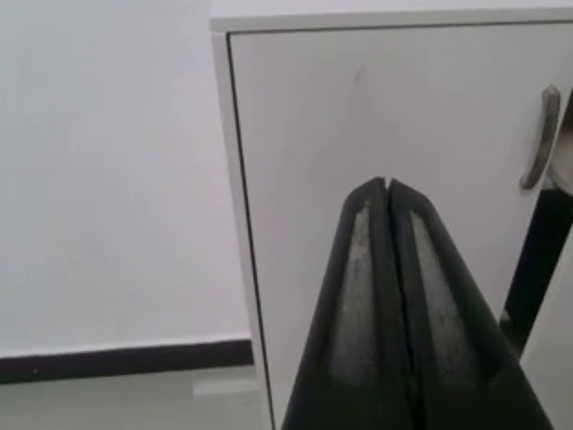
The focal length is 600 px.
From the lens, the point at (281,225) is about 45.3 cm away.
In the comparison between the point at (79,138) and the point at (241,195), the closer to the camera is the point at (241,195).
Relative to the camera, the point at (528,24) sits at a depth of 36.6 cm.
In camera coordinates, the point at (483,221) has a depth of 47.7 cm.
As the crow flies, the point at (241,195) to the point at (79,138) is 36.6 cm.
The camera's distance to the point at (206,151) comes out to 73.6 cm.
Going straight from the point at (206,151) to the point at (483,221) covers 37.2 cm.
